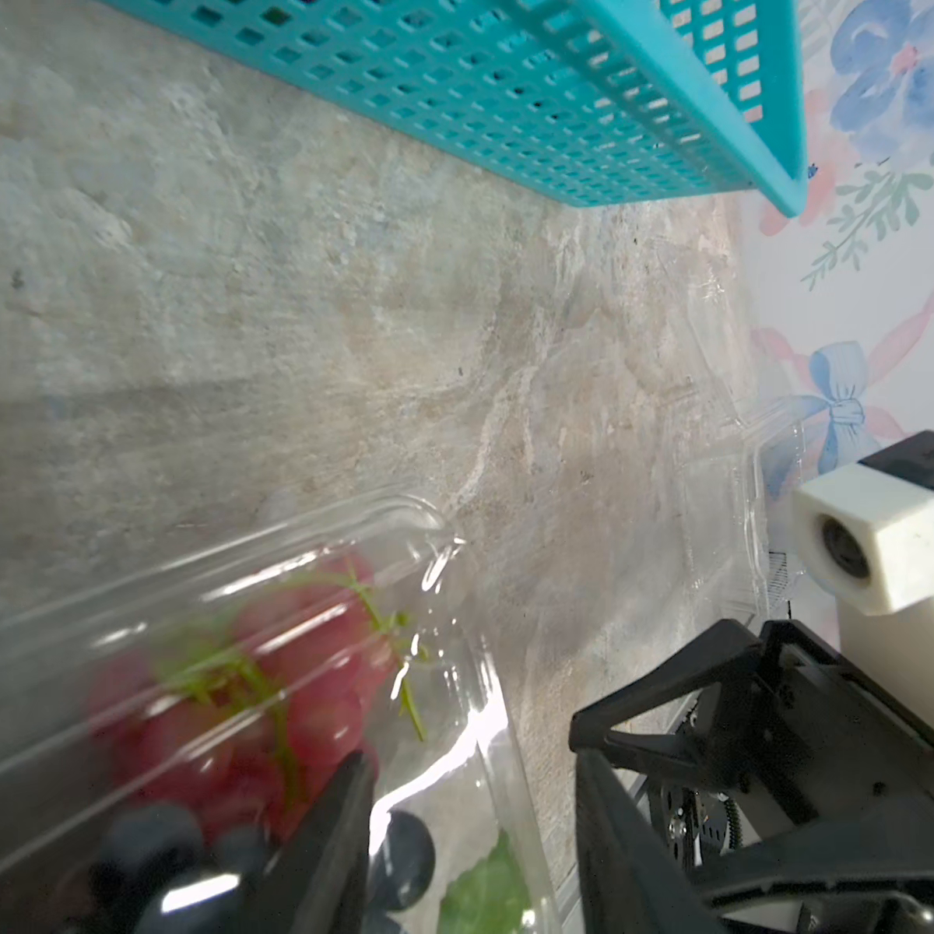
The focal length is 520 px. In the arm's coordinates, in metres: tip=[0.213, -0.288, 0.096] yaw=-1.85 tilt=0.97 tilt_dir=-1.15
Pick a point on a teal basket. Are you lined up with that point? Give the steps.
Teal basket: pixel (613, 102)
Spot straight below the gripper: (260, 682)
Error right in the image ≈ 0.063 m
Error up in the image ≈ 0.161 m
Image right, in the arm's axes = (cos(yaw), sin(yaw)) = (cos(-1.85), sin(-1.85)) = (-0.276, -0.961)
Image up, in the arm's axes = (-sin(yaw), cos(yaw)) = (0.961, -0.276)
Move = error right × image right + error up × image up = 0.063 × (-0.276, -0.961) + 0.161 × (0.961, -0.276) = (0.137, -0.105) m
Target = tip + move = (0.213, -0.288) + (0.137, -0.105) = (0.350, -0.393) m
Distance to move = √(0.137² + (-0.105)²) = 0.173 m
Lined up (within 0.02 m)? 0.173 ≥ 0.02, so no
